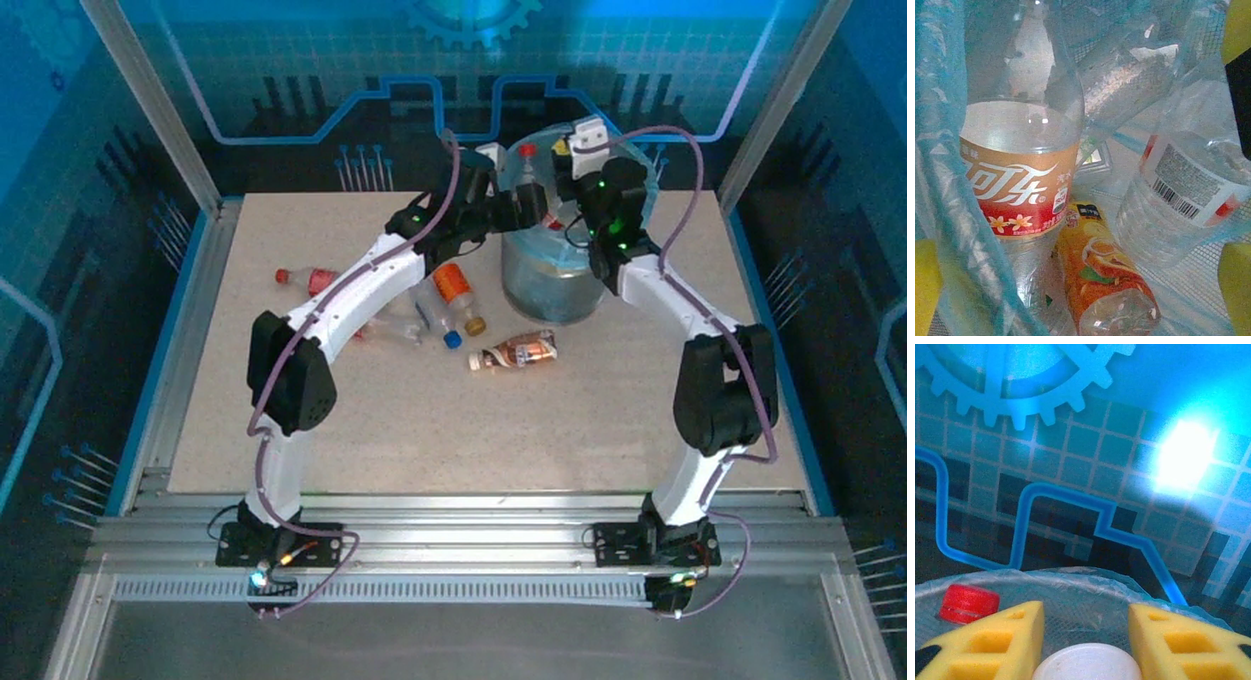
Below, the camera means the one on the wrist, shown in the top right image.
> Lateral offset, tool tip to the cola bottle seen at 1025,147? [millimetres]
Looks like 23 mm to the left.
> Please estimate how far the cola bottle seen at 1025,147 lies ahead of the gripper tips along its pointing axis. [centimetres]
Estimated 5.6 cm.
